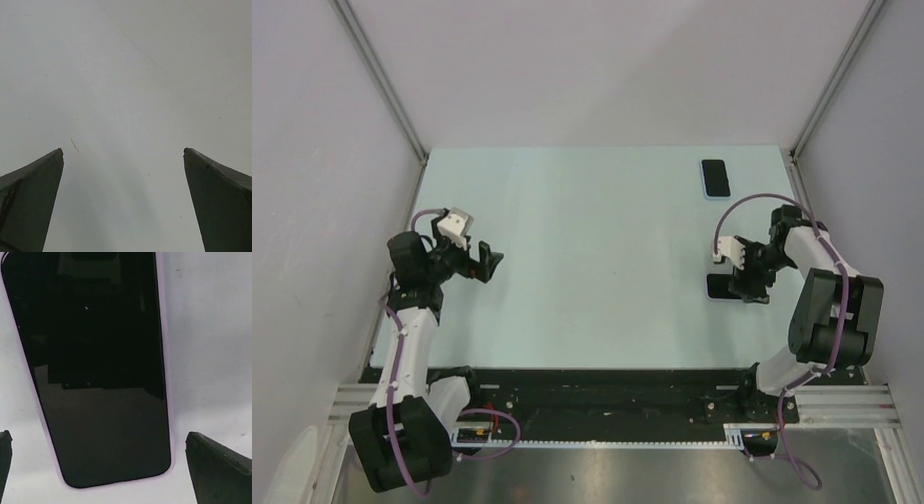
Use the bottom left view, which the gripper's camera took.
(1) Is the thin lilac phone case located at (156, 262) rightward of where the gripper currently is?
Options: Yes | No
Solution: Yes
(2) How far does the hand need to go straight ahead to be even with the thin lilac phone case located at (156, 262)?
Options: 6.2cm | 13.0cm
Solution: 6.2cm
